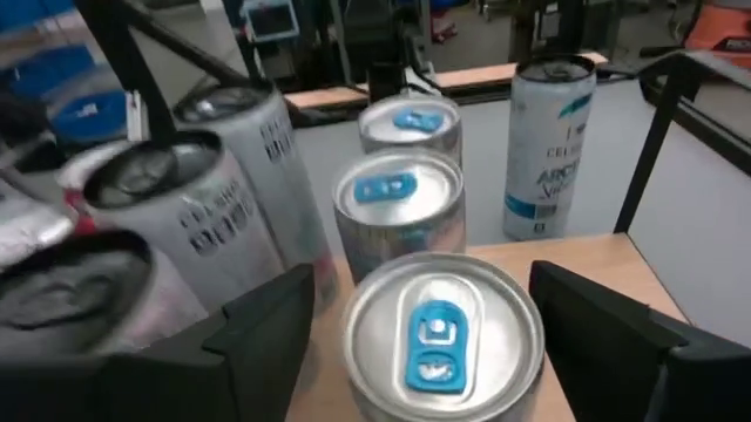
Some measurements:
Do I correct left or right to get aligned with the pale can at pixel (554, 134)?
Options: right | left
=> right
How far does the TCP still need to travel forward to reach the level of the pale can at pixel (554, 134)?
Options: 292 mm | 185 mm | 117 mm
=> 185 mm
